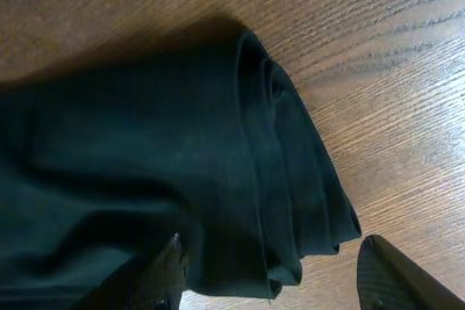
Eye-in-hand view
To be level with the black fabric seen at (131, 152), the gripper must still advance 8.3 centimeters.
To center on the black fabric seen at (131, 152), the arm must translate left.
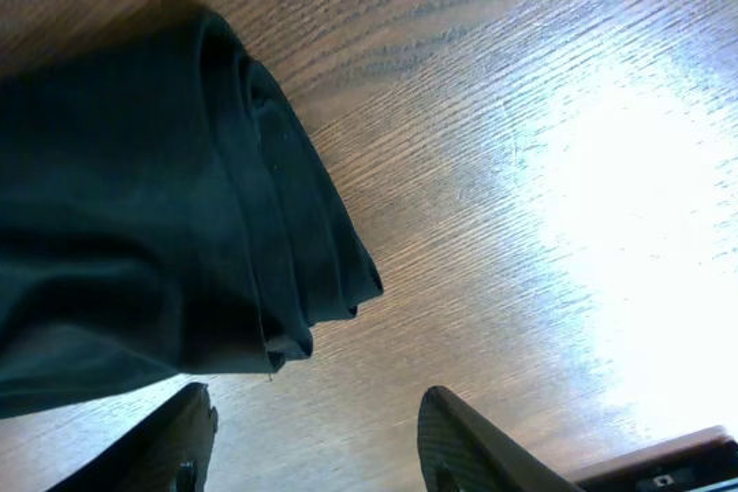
To be level with the black fabric seen at (122, 248), the gripper must still advance 8.7 centimeters.
To center on the black fabric seen at (122, 248), the arm must translate left.
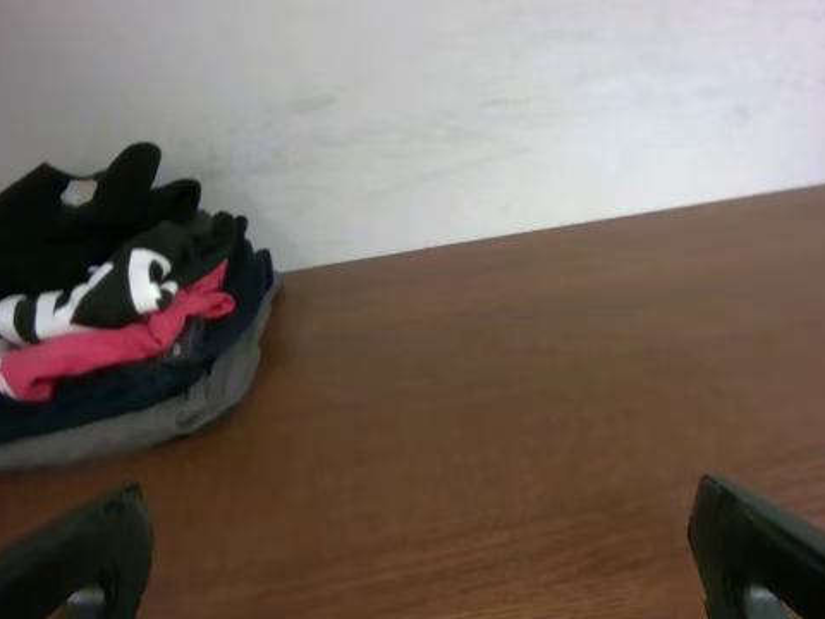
To be level with the grey garment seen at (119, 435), the gripper must still advance 22.9 centimeters.
To center on the grey garment, the arm must translate left.
